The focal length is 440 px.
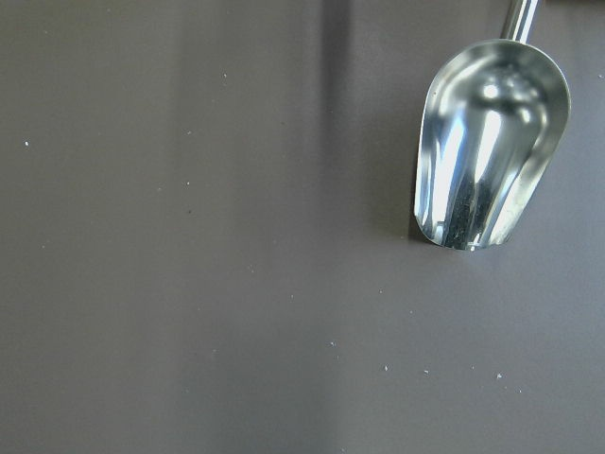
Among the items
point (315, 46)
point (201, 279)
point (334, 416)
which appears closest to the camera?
point (334, 416)

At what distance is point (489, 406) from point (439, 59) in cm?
27.0

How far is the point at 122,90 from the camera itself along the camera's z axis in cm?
37.1

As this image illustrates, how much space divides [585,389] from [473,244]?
129 millimetres

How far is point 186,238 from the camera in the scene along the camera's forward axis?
34.8 centimetres

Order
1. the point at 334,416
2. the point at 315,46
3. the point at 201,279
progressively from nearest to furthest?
the point at 334,416
the point at 201,279
the point at 315,46

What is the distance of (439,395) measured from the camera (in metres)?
0.318

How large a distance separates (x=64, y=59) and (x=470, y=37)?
0.345 meters

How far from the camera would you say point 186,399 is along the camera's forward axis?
1.082 ft

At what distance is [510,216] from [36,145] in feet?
1.256

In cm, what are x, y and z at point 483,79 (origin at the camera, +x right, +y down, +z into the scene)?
(13.3, -10.8, 32.3)

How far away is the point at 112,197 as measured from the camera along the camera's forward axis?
0.357 metres

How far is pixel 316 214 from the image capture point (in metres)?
0.344

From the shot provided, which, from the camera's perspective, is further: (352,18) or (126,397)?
(352,18)

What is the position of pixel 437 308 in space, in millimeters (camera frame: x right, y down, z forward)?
(100, 62, 327)

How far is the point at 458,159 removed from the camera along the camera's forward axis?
322mm

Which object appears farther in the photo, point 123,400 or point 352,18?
point 352,18

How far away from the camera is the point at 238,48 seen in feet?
1.211

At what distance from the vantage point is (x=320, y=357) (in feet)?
1.075

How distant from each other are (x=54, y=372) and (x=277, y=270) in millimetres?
191

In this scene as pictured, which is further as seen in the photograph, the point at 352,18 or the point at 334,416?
the point at 352,18

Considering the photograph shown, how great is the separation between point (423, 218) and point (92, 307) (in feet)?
0.870

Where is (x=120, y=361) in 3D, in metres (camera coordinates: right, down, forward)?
(-0.141, 0.105, 0.337)
